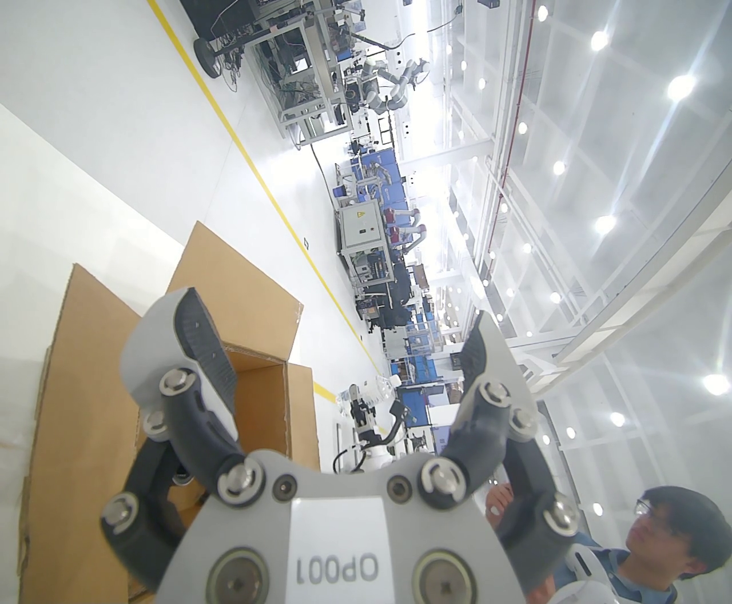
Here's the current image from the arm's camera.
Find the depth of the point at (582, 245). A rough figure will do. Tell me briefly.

Relative to the camera, the point at (582, 245) sits at a depth of 5.08 m.

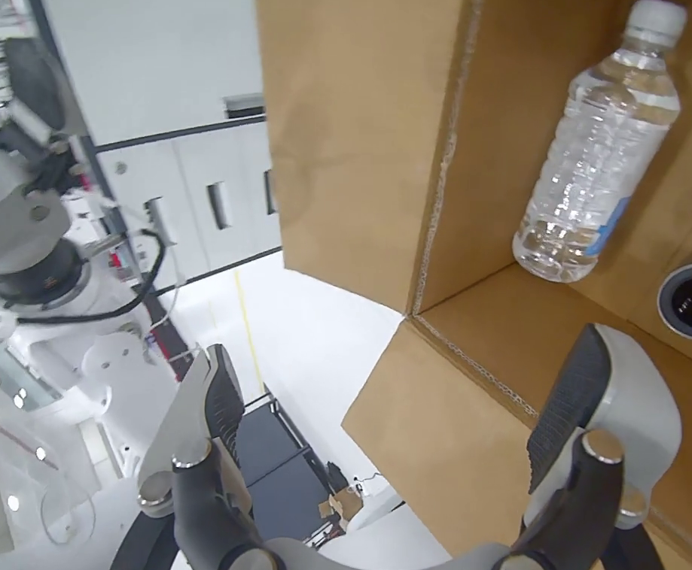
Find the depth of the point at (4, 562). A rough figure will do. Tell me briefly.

Relative to the camera, the point at (4, 562) sits at a depth of 0.36 m.

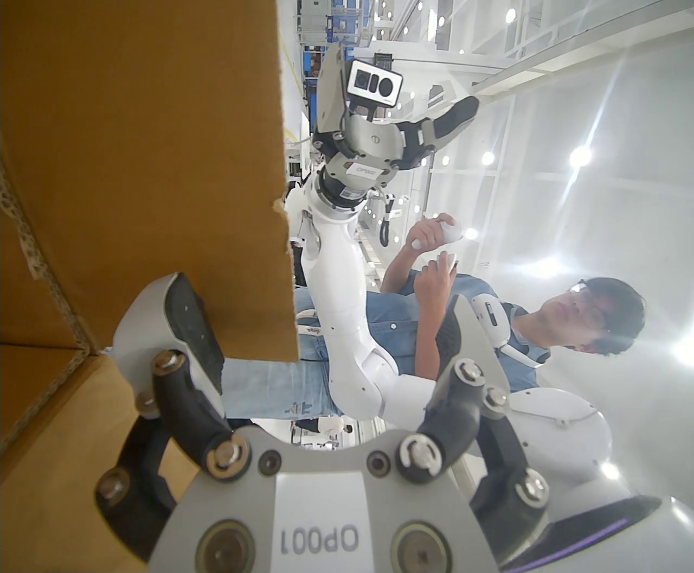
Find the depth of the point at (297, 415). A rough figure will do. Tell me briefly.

Relative to the camera, the point at (297, 415) sits at a depth of 0.67 m.

